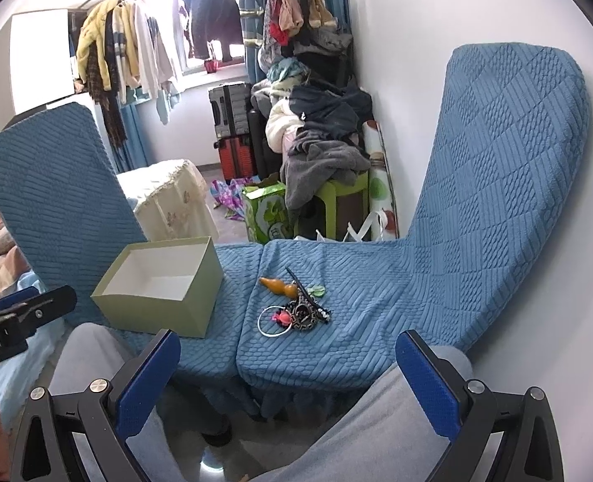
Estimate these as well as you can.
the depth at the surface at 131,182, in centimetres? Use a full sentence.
From the viewpoint of this photo, the surface at 131,182 is 83.6 cm away.
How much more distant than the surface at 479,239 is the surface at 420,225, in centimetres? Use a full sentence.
The additional distance from the camera to the surface at 420,225, beyond the surface at 479,239, is 22.8 cm.
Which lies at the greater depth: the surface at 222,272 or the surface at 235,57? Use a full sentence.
When the surface at 222,272 and the surface at 235,57 are compared by camera distance, the farther is the surface at 235,57.
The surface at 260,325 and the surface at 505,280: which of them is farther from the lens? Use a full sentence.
Of the surface at 260,325 and the surface at 505,280, the one farther from the camera is the surface at 260,325.
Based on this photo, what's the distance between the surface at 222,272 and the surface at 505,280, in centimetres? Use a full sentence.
The vector from the surface at 222,272 to the surface at 505,280 has a length of 53.9 cm.
